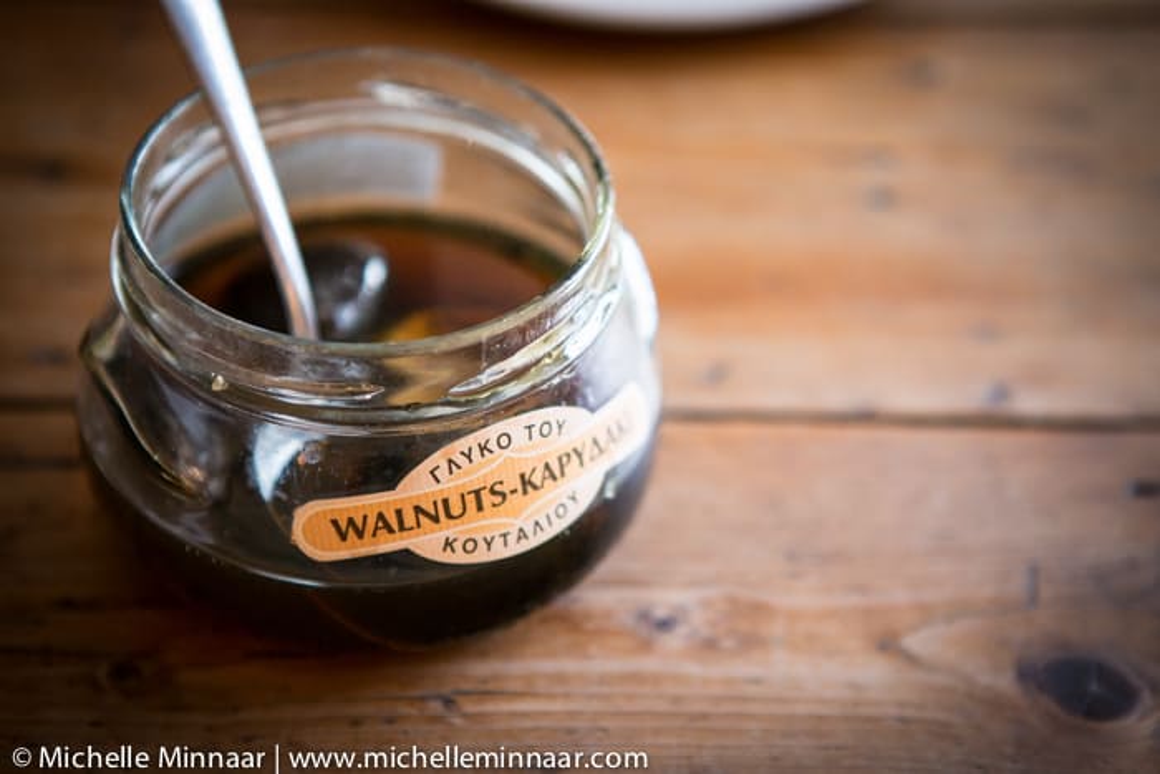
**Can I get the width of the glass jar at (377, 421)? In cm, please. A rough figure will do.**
8cm

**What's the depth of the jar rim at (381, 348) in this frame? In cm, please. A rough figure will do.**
26cm

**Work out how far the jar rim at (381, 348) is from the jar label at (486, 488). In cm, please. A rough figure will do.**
3cm

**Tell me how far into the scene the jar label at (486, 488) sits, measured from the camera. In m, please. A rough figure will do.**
0.28m

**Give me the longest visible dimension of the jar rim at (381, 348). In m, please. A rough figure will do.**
0.07m

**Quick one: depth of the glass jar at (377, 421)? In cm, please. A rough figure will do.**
27cm

